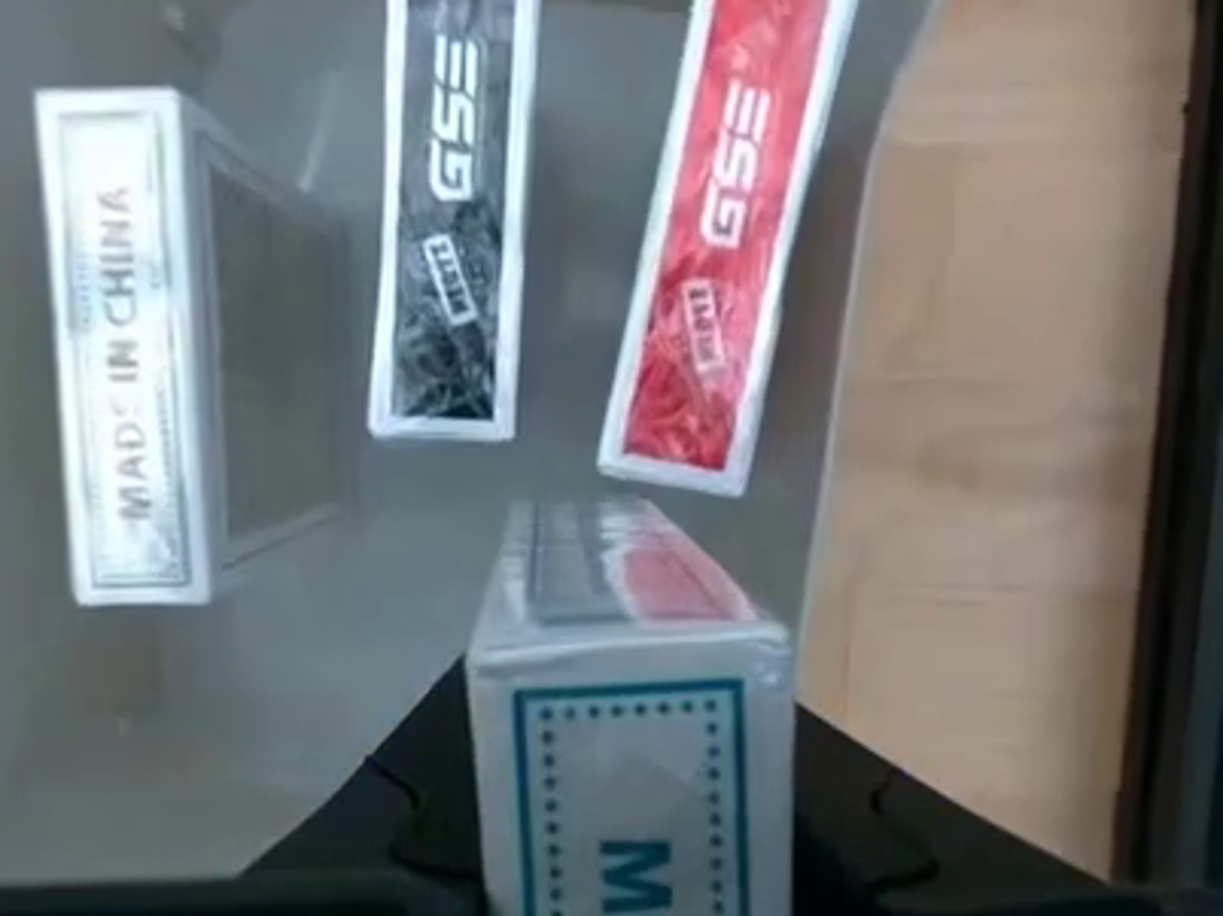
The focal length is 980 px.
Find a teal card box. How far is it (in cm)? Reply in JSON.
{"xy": [616, 801], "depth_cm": 5.9}
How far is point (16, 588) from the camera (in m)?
0.172
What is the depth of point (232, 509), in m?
0.139
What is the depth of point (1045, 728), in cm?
21.5
